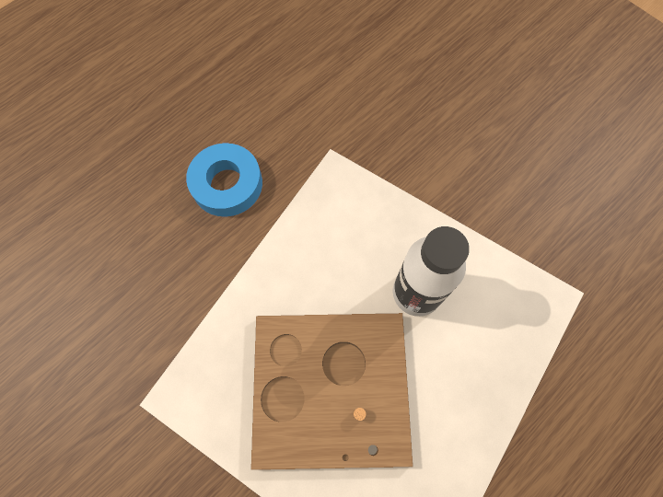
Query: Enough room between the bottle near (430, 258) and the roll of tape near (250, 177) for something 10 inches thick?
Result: No.
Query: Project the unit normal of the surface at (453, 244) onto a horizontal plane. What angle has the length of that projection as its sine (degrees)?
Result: 0
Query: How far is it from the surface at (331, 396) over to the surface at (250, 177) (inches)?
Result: 8
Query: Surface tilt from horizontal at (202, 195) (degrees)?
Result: 1
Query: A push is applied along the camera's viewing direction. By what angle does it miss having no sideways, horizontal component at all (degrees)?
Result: 19
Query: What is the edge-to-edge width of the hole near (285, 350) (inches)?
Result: 1
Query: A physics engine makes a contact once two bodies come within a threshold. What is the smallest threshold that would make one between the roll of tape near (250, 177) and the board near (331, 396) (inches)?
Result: 4
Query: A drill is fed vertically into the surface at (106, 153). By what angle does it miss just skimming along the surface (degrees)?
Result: 90
